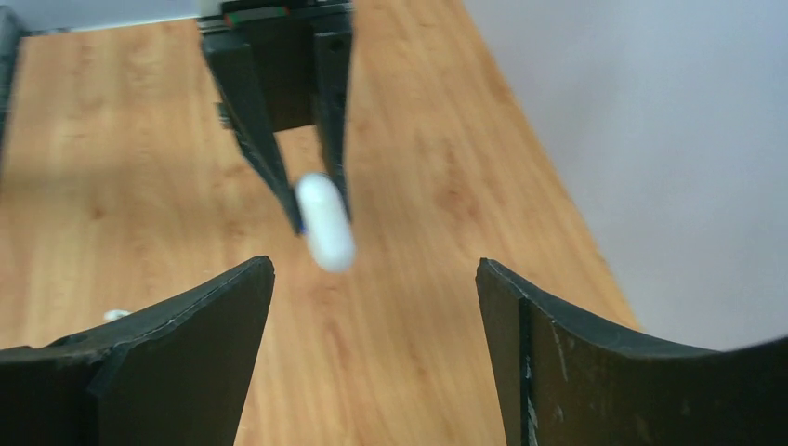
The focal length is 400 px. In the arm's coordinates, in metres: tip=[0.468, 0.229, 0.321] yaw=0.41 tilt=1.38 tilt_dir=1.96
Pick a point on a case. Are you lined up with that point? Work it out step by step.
Case: at (326, 222)
Going straight down, the gripper lands at: (355, 377)
Gap right in the image ≈ -0.024 m
Gap up in the image ≈ 0.057 m
Image right, in the arm's axes = (cos(yaw), sin(yaw)) = (cos(0.41), sin(0.41)) = (0.917, 0.399)
Image up, in the arm's axes = (-sin(yaw), cos(yaw)) = (-0.399, 0.917)
Move = gap right * image right + gap up * image up = -0.024 * (0.917, 0.399) + 0.057 * (-0.399, 0.917) = (-0.045, 0.043) m
Target = tip + move = (0.468, 0.229) + (-0.045, 0.043) = (0.423, 0.272) m
Distance to move = sqrt((-0.045)^2 + 0.043^2) = 0.062 m
Lined up (within 0.02 m)? 0.062 >= 0.02, so no
